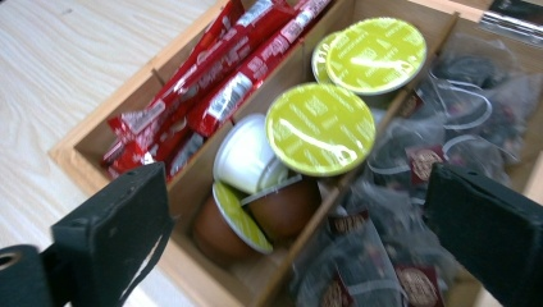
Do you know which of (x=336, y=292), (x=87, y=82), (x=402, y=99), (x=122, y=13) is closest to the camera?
(x=336, y=292)

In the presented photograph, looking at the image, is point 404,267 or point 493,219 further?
point 404,267

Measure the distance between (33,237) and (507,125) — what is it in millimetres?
341

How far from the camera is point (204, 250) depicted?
158 millimetres

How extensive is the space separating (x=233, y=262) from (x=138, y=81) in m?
0.13

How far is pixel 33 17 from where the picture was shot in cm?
36.2

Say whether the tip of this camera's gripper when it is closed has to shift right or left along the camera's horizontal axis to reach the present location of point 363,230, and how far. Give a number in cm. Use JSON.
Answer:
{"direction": "right", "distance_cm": 3.8}

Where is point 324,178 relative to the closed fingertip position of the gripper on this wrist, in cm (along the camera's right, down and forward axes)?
(1.9, 0.7, 3.2)

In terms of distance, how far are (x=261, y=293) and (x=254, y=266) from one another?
0.200ft

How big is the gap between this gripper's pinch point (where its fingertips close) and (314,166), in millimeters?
17

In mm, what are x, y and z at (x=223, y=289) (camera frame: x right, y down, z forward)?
(-20, 58, 118)

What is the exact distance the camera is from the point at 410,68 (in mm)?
144

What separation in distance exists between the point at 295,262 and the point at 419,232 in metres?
0.06

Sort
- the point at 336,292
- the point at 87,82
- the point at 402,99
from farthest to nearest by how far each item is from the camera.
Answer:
1. the point at 87,82
2. the point at 402,99
3. the point at 336,292

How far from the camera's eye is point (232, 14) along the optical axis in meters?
0.20

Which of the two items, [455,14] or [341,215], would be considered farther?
[455,14]

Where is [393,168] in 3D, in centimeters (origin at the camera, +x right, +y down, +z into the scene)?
(6.4, 0.8, 14.6)

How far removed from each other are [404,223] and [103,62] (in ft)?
1.09

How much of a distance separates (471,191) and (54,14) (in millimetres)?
480

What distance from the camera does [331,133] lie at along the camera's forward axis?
0.13 metres

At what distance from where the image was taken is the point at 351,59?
6.23 inches

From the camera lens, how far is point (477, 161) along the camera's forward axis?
138 millimetres

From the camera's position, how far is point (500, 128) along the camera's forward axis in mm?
154

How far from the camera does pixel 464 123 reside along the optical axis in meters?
0.15

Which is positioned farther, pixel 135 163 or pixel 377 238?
pixel 135 163

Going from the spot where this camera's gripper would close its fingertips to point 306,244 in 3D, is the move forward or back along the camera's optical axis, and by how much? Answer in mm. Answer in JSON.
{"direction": "forward", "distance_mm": 20}

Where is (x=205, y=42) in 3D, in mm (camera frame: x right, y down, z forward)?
(-44, -75, 188)
